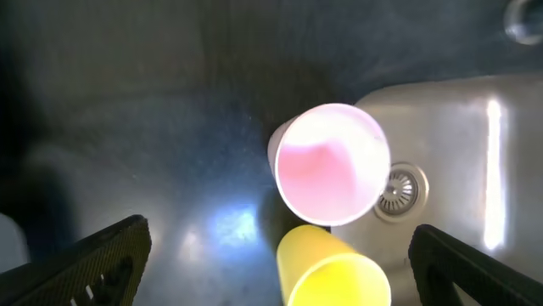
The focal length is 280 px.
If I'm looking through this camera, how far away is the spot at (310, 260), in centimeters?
roughly 19.5 cm
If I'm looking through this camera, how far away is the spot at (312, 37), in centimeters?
roughly 24.8 cm
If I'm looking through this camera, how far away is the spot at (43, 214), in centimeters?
roughly 21.4 cm
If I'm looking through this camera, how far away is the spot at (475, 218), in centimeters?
roughly 31.1 cm
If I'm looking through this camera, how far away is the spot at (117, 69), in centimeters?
roughly 21.5 cm
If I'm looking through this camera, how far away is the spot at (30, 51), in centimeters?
roughly 20.2 cm
